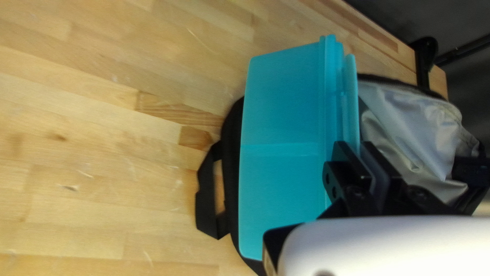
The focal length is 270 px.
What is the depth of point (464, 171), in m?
0.31
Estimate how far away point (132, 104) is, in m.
0.33
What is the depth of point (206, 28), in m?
0.40
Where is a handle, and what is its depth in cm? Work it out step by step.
Position in the image: (210, 221)
Endpoints: (206, 155), (213, 237)
Size in pixels = √((213 − 206)² + (237 − 155)²) = 82 px
True size ≈ 10.7 cm
Distance = focal length × true size / size in pixels = 270 × 10.7 / 82 = 35.2 cm
